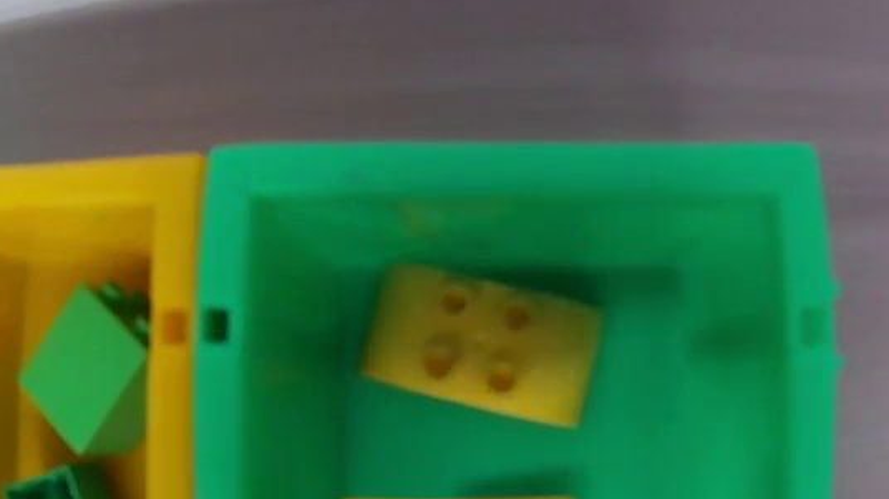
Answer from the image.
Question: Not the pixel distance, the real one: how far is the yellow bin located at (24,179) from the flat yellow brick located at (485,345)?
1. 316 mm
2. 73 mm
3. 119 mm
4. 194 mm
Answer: 3

